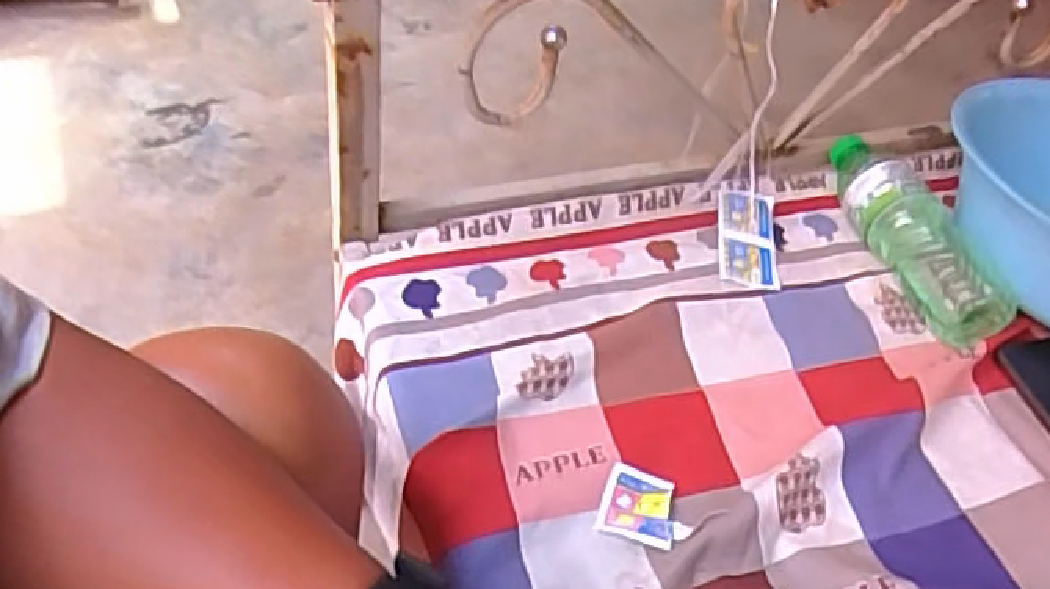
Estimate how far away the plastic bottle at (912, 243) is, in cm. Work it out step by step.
Edges: (839, 138), (990, 337)
Real size ≈ 20.2 cm
Apparent size = sqrt((990 - 839)^2 + (337 - 138)^2) = 250 px
Focal length ≈ 940 px
Depth = focal length * real size / apparent size = 940 * 20.2 / 250 = 76.0 cm
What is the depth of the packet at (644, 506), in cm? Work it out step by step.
Edges: (600, 500), (693, 529)
Real size ≈ 5.9 cm
Apparent size = sqrt((693 - 600)^2 + (529 - 500)^2) = 97 px
Depth = focal length * real size / apparent size = 940 * 5.9 / 97 = 57.2 cm
